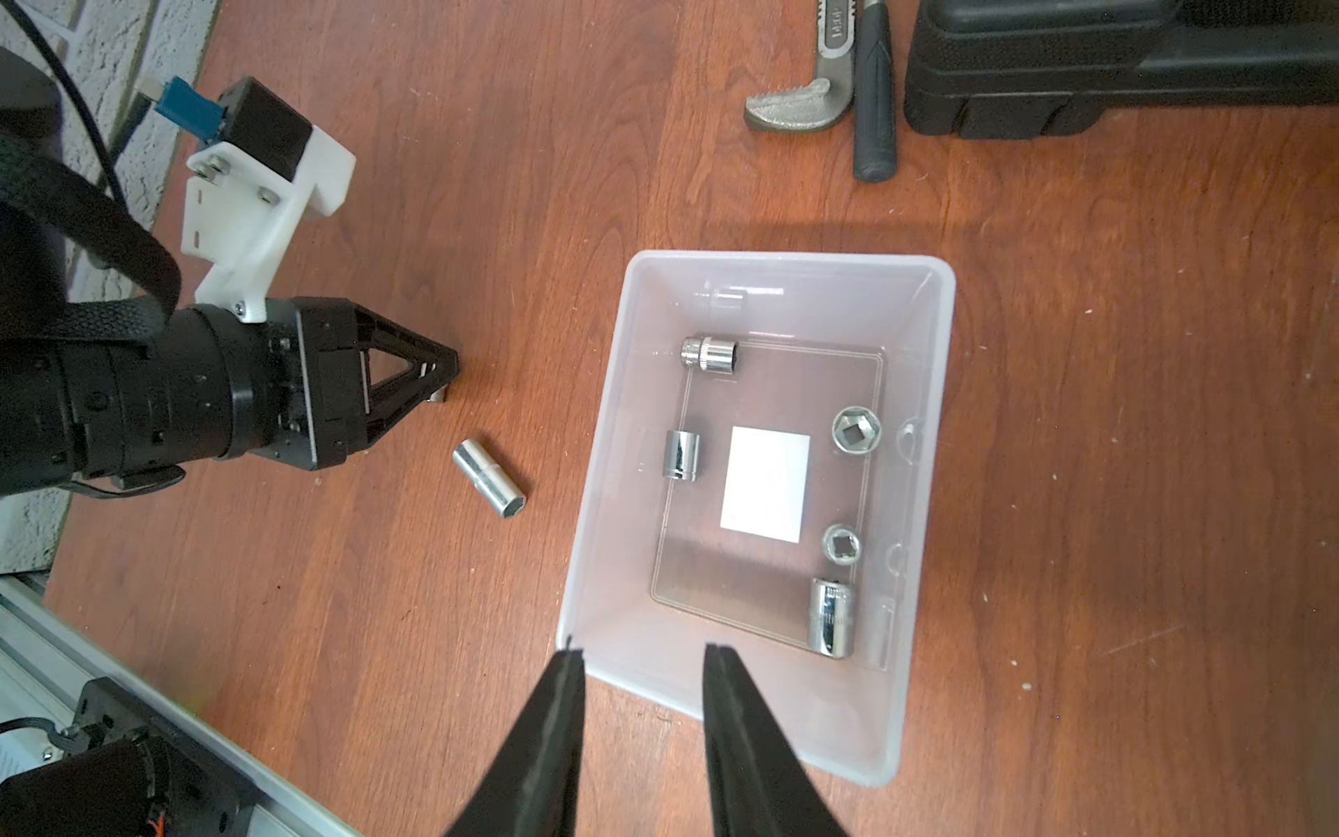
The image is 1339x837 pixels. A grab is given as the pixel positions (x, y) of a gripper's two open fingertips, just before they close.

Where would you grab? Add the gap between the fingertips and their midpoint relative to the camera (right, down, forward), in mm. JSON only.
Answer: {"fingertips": [[856, 500], [951, 518]], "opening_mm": 29, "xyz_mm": [89, 32, 164]}

